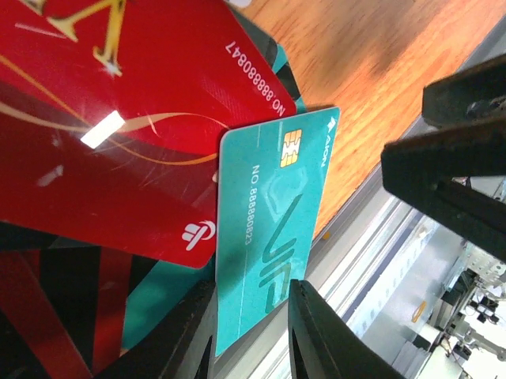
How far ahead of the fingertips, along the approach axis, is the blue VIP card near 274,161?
1.4 cm in the pointing direction.
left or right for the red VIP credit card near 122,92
Left, I think.
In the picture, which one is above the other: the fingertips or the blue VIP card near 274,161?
The blue VIP card near 274,161 appears above the fingertips in the picture.
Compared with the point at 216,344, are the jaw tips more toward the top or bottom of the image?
The jaw tips are closer to the top edge than the point at 216,344.
